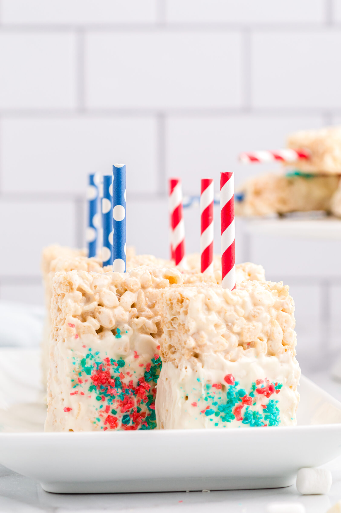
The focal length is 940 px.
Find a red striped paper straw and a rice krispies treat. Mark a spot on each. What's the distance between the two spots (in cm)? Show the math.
Red striped paper straw: at (227, 229), depth ≈ 42.5 cm
Rice krispies treat: at (105, 349), depth ≈ 41.7 cm
Gap across the image ≈ 7.6 cm
Depth gap = 42.5 - 41.7 = 0.8 cm
Distance = √(gap across the image² + depth gap²) = √(7.6² + 0.8²) = 7.6 cm
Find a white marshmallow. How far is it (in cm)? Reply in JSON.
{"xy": [314, 481], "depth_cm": 38.4}
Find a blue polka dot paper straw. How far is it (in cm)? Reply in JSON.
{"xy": [118, 218], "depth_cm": 43.4}
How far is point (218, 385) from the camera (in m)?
0.401
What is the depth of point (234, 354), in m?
0.404
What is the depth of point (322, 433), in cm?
38.0
